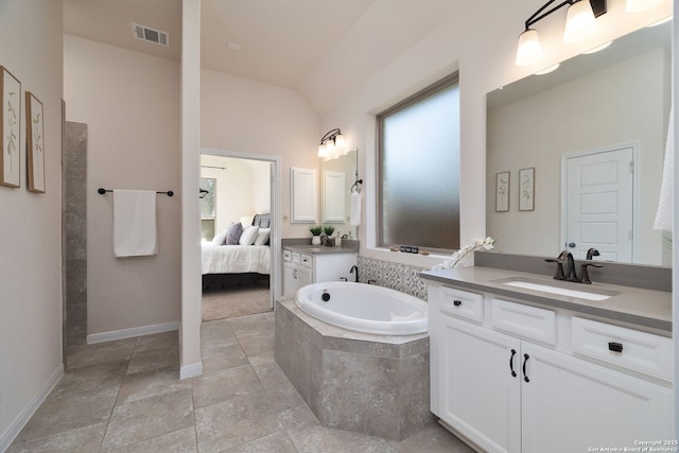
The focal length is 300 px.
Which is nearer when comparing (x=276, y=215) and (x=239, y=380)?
(x=239, y=380)

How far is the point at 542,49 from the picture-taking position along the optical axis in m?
1.68

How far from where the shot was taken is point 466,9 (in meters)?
2.09

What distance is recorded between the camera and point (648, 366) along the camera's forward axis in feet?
2.96

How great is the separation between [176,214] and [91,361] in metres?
1.52

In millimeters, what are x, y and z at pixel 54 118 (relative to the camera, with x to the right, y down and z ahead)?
(-2056, -781, 2131)

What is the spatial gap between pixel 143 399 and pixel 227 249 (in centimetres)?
292

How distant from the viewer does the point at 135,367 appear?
93.1 inches

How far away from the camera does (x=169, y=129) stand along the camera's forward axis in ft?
10.6

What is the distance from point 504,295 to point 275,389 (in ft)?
5.32

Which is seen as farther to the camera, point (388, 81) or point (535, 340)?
point (388, 81)

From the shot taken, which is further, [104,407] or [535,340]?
[104,407]

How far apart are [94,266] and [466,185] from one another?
348cm

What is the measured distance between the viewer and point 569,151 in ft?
5.17

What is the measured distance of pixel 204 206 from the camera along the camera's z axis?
677cm

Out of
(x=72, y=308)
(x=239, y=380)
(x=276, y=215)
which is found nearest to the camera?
(x=239, y=380)

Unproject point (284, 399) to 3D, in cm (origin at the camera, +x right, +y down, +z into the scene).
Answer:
(-36, 113, 193)

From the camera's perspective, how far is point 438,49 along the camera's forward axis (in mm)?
2346

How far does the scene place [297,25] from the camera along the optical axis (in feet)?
9.29

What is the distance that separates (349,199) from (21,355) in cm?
292

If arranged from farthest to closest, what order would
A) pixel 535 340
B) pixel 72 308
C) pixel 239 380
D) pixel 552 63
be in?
pixel 72 308 → pixel 239 380 → pixel 552 63 → pixel 535 340

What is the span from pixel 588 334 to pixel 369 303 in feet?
5.94

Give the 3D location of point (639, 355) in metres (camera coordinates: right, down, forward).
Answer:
(0.94, 0.40, 0.92)
